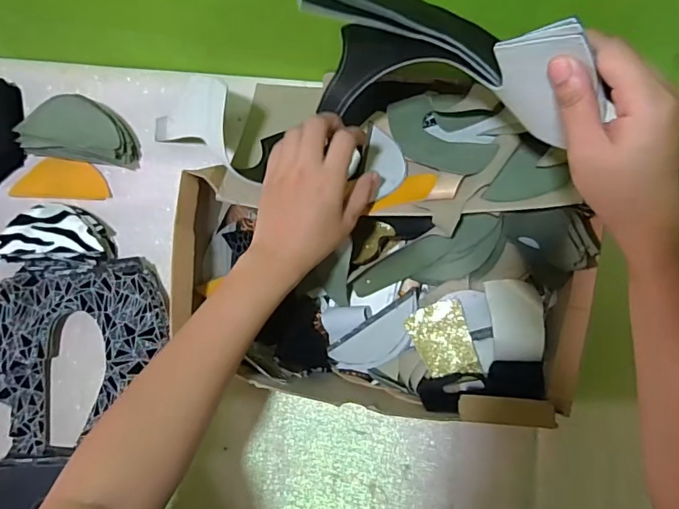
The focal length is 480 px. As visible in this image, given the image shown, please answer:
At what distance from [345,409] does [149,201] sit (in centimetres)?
31.6

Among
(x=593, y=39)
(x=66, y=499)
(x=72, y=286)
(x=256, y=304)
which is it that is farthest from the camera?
(x=72, y=286)

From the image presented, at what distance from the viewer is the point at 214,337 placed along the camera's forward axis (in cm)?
32.9

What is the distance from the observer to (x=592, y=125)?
10.27 inches

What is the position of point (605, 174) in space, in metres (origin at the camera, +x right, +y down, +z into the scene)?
(0.146, -0.044, 0.263)

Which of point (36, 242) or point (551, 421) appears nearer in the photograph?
point (551, 421)

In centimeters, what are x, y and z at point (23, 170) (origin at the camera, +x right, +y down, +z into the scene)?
(-36.4, -9.7, 55.3)

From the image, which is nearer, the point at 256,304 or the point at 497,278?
the point at 256,304

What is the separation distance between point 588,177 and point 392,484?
1.147 feet

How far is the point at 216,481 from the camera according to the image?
18.95 inches

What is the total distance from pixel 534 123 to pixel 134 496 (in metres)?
0.358

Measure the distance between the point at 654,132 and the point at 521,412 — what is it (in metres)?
0.227

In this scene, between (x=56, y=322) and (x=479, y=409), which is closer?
(x=479, y=409)

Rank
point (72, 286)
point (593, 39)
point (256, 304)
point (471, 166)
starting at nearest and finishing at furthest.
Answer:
point (593, 39) → point (256, 304) → point (471, 166) → point (72, 286)

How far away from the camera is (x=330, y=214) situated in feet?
1.202

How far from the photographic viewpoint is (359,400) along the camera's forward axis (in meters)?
0.389

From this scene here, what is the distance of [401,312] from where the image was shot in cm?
45.2

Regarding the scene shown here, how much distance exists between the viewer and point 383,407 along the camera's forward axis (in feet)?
1.268

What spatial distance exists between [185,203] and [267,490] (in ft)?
0.960

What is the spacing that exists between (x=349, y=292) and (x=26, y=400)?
352 mm

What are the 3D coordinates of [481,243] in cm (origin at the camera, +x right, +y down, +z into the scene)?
(12.8, -1.0, 43.5)

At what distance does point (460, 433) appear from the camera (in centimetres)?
47.5

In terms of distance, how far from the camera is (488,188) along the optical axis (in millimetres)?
414
